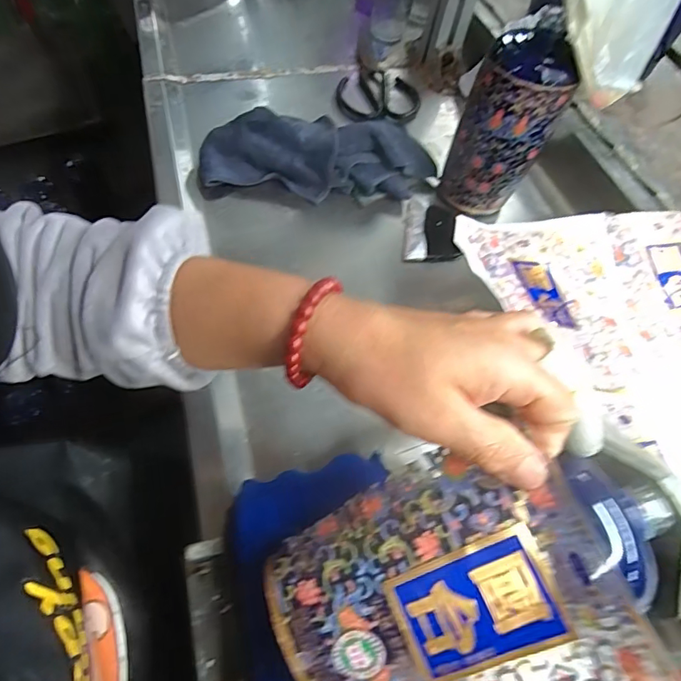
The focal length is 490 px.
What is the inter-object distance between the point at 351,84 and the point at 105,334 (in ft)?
1.713

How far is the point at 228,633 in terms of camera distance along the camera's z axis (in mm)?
300

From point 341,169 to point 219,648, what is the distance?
1.366 ft

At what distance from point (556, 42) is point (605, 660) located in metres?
0.423

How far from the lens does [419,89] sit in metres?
0.663

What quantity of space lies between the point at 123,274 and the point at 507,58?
378 mm

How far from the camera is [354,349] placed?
211 mm

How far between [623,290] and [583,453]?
0.745ft

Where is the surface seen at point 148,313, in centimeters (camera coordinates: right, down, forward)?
(-10.3, -1.5, 24.6)

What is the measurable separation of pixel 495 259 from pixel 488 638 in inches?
10.54

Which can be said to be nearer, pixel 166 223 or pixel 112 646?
pixel 166 223

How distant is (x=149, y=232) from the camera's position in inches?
9.57

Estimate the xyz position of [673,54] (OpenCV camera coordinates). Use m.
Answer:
(0.428, -0.378, 0.658)

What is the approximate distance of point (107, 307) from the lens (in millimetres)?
240

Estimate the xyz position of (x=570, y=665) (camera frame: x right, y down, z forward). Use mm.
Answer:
(91, 131, 221)

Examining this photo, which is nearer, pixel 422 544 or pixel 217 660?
pixel 422 544

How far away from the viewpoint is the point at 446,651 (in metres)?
0.227

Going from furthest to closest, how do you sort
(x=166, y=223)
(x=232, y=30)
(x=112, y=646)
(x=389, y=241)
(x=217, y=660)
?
1. (x=232, y=30)
2. (x=389, y=241)
3. (x=112, y=646)
4. (x=217, y=660)
5. (x=166, y=223)

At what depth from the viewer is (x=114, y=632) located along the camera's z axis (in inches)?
13.00

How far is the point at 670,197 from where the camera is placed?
55.0 cm

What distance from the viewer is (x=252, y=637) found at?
0.287 meters

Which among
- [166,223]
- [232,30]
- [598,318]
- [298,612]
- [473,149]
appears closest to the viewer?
[298,612]

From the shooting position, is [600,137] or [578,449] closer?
[578,449]
